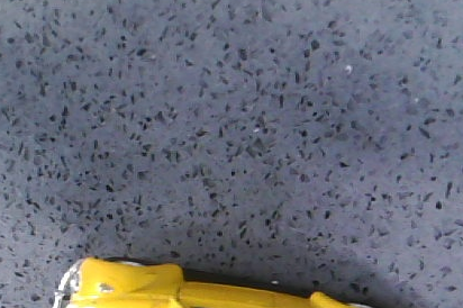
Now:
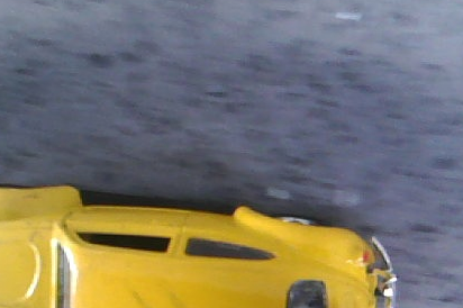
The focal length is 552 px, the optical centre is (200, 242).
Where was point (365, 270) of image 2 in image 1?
moved
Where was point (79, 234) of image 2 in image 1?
moved
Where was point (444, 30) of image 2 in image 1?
out of view
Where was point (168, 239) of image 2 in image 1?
moved
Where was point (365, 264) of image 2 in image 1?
moved
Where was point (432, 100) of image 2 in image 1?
out of view
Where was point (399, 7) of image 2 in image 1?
out of view
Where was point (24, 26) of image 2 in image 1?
out of view
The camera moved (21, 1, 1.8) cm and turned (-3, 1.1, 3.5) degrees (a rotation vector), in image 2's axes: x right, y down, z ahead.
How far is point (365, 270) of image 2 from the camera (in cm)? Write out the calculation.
In image 1: it moved, so can't triangulate
Estimated depth ~ 11.8 cm
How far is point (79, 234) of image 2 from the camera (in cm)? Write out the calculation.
In image 1: it moved, so can't triangulate
Estimated depth ~ 11.4 cm
